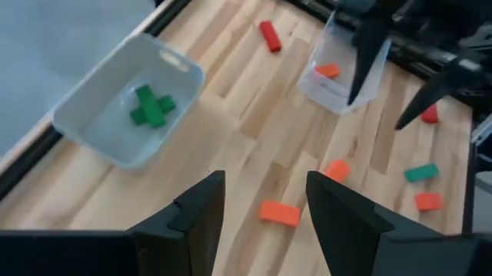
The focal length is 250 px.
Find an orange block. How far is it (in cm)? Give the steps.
Pixel: (279, 213)
Opposite edges: (260, 208), (299, 217)
Span in the image = sqrt((299 - 260)^2 + (217 - 208)^2) = 40 px
Physical span ≈ 6.5 cm
Depth = focal length * physical span / span in the image = 250 * 6.5 / 40 = 40.6 cm
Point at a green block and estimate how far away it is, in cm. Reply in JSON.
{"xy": [426, 172], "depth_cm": 50.7}
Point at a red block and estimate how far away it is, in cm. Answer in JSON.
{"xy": [267, 29], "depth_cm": 55.2}
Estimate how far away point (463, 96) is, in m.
0.617
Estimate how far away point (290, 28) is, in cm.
58.7
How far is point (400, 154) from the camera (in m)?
0.527
